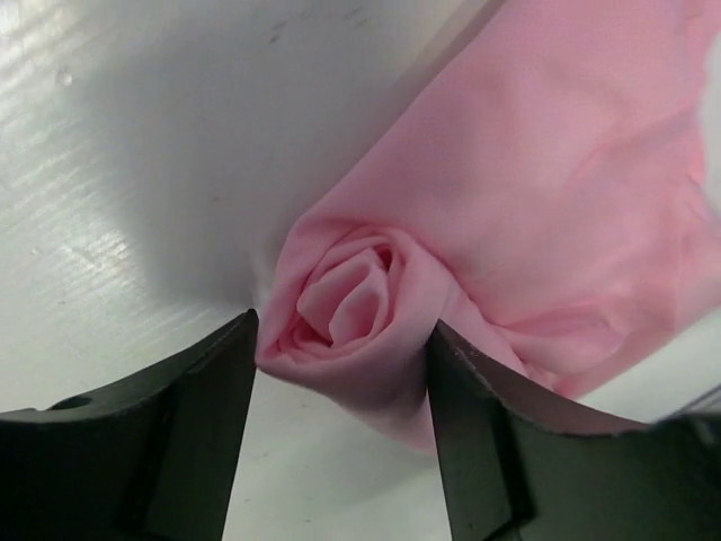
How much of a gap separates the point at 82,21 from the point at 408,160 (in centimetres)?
8.8

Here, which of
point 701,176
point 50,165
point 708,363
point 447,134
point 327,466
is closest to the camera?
point 50,165

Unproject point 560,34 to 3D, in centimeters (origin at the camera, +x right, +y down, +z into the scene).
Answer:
(5.8, -6.9, 12.6)

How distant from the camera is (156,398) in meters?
0.078

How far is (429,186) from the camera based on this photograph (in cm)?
14.0

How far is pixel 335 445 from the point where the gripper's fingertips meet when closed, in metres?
0.100

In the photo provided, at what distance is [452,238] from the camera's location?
0.150 metres

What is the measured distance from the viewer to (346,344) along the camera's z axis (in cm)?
13.4

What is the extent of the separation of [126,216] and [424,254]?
8.9 centimetres

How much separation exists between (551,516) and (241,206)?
4.36 inches

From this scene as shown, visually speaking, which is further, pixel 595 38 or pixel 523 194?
pixel 523 194

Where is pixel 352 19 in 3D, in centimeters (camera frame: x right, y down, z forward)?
(-0.2, -6.7, 11.5)

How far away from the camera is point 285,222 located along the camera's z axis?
0.142 m

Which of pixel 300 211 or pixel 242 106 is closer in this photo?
pixel 242 106

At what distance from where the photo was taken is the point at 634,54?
0.135m

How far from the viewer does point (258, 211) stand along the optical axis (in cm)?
13.7

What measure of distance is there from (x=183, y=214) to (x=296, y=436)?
124mm

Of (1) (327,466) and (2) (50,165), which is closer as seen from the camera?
(2) (50,165)

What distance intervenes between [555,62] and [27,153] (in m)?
0.146

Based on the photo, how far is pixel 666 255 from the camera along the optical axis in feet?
0.622

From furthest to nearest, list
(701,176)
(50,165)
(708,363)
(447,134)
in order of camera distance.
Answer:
(708,363), (701,176), (447,134), (50,165)

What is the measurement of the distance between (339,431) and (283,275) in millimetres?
110

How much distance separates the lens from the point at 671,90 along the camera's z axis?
0.147 metres

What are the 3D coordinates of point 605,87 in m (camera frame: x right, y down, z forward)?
(0.079, -0.059, 0.139)

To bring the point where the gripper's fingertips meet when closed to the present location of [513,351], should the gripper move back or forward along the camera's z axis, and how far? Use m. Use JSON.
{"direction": "forward", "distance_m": 0.039}

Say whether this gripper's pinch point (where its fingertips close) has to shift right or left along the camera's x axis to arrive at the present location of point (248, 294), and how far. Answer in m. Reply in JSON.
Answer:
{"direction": "left", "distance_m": 0.032}

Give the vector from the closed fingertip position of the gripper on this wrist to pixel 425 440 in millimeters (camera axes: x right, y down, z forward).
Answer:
(31, 45, 15)
